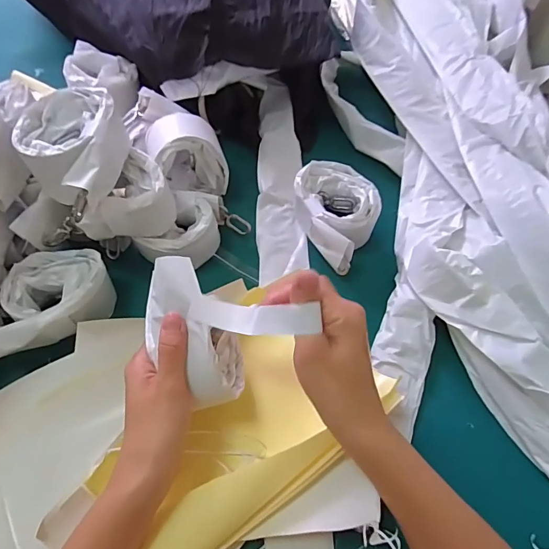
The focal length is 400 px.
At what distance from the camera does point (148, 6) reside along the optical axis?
1.615 ft

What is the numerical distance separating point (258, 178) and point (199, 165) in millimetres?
75

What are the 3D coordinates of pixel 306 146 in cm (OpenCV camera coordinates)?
(4.1, -16.4, 53.2)

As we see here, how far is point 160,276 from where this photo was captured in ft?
1.00

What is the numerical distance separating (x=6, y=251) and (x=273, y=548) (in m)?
0.35

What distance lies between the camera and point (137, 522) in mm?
266

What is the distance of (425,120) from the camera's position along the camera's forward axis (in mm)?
506

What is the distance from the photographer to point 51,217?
0.37m

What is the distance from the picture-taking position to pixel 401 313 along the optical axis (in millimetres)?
396

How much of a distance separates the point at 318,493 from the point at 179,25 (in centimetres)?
50.0

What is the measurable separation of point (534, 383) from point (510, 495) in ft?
0.31

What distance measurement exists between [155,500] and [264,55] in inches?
18.22

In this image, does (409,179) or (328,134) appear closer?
(409,179)

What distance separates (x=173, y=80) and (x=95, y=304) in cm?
28.3

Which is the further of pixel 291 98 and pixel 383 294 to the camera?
pixel 291 98

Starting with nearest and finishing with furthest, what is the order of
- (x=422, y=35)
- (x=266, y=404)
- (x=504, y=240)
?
(x=266, y=404)
(x=504, y=240)
(x=422, y=35)

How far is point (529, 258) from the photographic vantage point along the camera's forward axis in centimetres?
38.2

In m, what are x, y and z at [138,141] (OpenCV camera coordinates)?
(-0.147, -0.142, 0.440)

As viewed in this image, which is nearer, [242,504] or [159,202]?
[242,504]

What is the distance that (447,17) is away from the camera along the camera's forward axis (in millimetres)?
580

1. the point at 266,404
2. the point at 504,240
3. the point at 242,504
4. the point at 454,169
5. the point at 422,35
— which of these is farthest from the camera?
the point at 422,35

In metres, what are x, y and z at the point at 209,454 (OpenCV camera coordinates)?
(-0.055, 0.153, 0.334)

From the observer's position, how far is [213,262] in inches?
16.83
